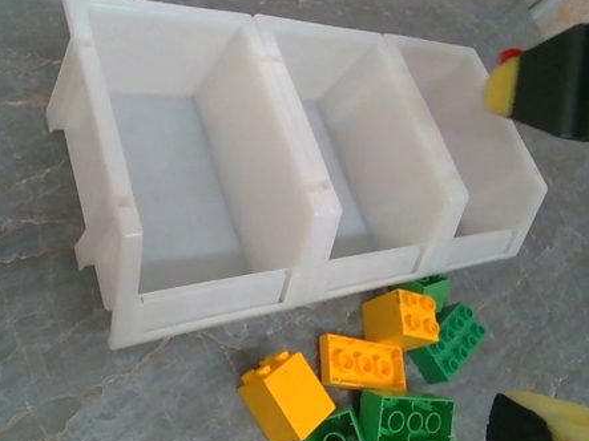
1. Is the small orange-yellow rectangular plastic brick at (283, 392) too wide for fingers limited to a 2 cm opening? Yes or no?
yes
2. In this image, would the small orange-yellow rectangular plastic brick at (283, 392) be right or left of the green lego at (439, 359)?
left
